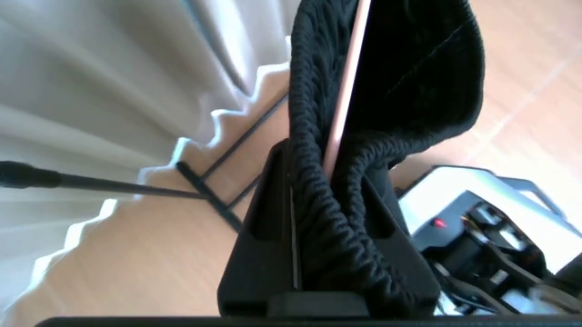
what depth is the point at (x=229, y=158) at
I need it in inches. Maybe 47.5 inches.
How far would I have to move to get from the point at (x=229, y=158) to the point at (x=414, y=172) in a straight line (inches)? About 28.6 inches, straight-line.
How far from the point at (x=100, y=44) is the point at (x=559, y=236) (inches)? The distance is about 49.2 inches.
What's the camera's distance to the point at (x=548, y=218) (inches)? That's 33.3 inches.
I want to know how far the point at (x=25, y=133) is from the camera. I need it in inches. The camera is 24.7 inches from the point at (x=25, y=133).
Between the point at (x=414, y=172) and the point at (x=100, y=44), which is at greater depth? The point at (x=414, y=172) is further.
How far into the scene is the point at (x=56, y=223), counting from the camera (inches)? The point at (x=56, y=223) sits about 39.4 inches away.
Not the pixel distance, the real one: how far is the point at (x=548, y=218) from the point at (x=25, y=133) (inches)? Around 53.3 inches.
